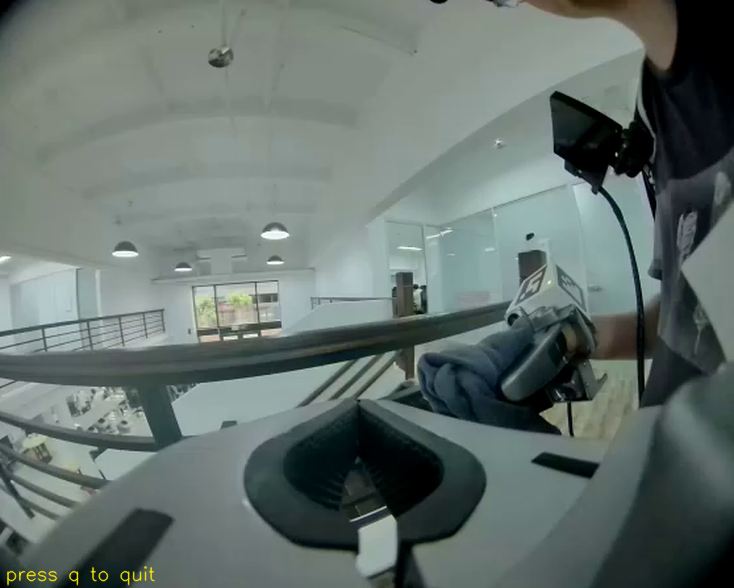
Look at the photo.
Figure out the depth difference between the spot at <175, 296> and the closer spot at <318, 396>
Around 12.3 feet.

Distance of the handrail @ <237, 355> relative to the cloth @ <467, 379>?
Around 1.3 feet.

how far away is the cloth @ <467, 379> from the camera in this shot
Around 0.5 feet.

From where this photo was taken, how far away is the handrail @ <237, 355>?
Around 1.1 feet.

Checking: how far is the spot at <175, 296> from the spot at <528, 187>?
Around 33.5 feet.

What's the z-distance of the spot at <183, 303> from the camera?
Around 18.8 feet.

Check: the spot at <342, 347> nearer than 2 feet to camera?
Yes.

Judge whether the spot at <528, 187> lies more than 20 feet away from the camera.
No.

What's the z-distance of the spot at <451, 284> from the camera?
Around 12.8 feet.

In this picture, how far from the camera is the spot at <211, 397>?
Around 4.8 feet.

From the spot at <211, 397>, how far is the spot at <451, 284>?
Around 13.8 feet.

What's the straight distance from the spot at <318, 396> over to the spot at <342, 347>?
Around 5.7 feet.

